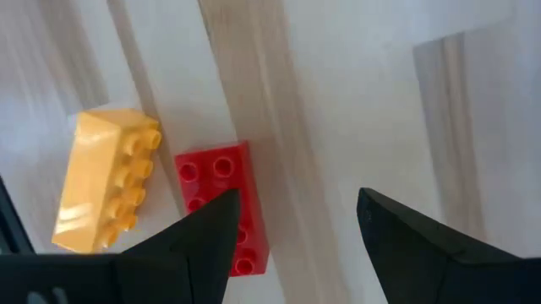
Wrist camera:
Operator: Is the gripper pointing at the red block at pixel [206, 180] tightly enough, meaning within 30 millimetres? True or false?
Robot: False
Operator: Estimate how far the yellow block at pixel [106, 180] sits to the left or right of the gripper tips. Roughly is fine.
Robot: Left by 8 centimetres
